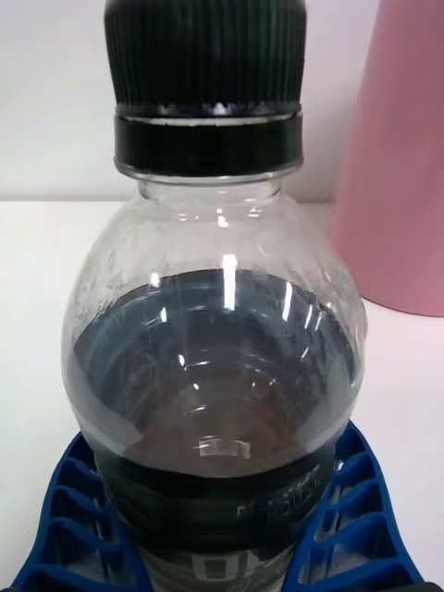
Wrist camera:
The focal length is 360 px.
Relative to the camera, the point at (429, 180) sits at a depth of 9 in.
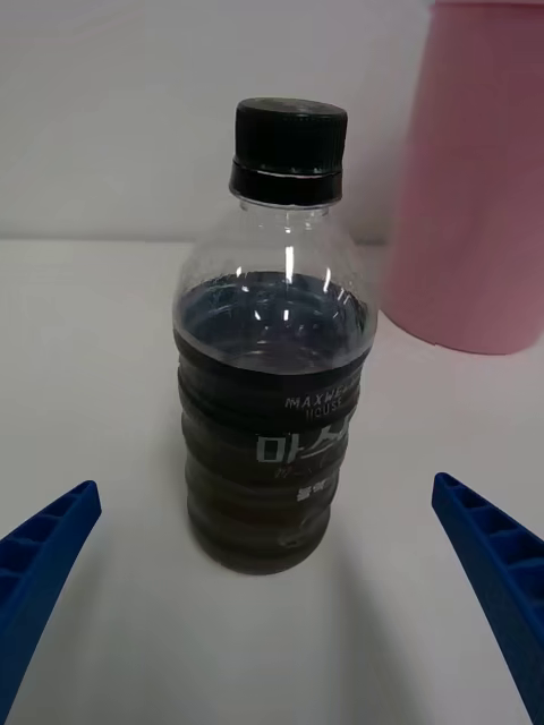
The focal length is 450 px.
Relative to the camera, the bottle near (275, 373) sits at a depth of 5 in.
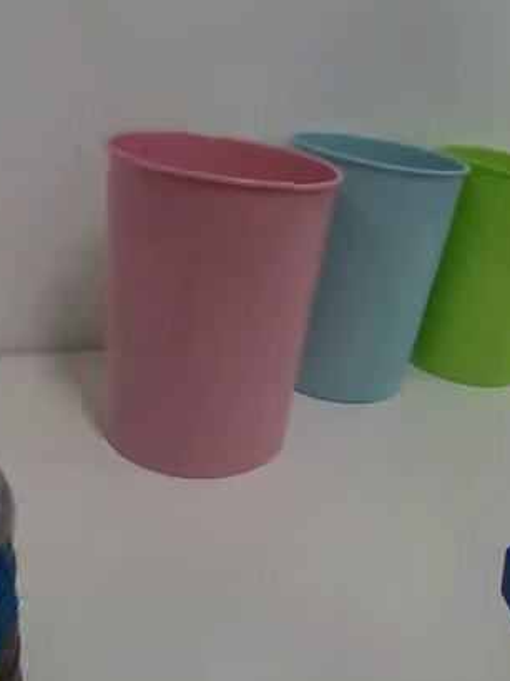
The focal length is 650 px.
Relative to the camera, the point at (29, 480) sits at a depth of 18 in.
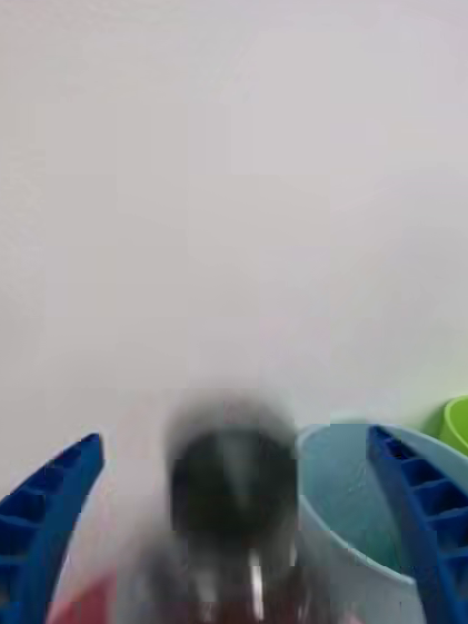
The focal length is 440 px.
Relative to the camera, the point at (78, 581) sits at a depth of 12 in.
